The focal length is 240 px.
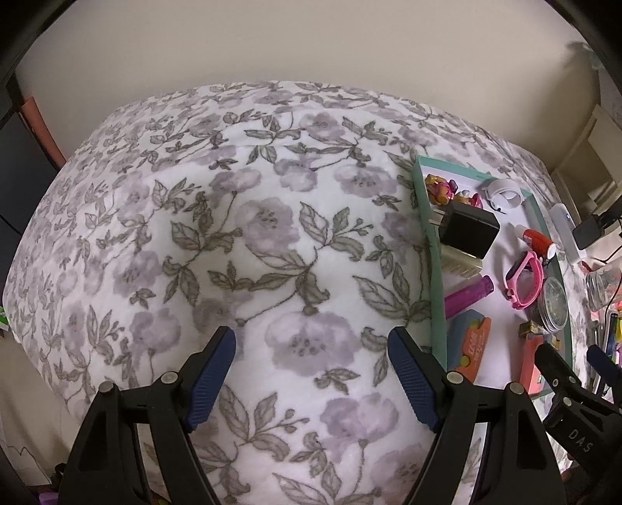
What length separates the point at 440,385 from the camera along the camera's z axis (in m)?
0.067

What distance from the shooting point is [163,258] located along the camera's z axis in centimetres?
22.8

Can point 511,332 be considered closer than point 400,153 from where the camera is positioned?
Yes

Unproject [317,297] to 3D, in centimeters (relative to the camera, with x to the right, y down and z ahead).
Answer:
(0.6, 2.7, 21.4)

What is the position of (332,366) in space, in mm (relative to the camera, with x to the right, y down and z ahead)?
(19, 83, 189)

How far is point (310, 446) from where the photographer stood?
0.158m

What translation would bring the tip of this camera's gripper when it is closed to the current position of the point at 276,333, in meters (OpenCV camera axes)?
(-0.029, 0.022, 0.069)

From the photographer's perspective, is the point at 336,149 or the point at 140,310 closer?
the point at 140,310

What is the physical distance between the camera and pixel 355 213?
25.2cm

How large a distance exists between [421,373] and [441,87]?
1.797 ft

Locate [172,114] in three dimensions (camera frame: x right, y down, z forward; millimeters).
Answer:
(-294, -327, 371)

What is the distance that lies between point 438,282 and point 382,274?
5.5 cm

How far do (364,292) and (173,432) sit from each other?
0.192m

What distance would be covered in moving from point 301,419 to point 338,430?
32 mm

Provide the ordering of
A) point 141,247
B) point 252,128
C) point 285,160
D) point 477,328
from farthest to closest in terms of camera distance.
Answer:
point 252,128
point 285,160
point 141,247
point 477,328

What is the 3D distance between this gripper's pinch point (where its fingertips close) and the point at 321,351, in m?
0.074

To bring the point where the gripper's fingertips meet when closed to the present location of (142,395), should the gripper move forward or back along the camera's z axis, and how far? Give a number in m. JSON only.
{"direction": "back", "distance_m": 0.071}

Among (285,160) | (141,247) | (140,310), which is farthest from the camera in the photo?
(285,160)

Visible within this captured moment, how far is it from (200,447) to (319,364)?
137 millimetres

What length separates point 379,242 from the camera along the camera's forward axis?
0.237m

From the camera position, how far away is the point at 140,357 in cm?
18.2

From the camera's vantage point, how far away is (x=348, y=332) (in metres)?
0.201

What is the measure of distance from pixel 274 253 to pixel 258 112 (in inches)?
11.15

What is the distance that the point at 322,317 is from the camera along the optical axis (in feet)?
0.676

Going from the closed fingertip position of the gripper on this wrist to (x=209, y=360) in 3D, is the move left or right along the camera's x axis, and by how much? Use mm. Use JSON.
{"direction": "left", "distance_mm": 38}

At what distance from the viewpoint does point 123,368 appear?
176 millimetres

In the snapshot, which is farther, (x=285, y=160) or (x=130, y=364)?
(x=285, y=160)
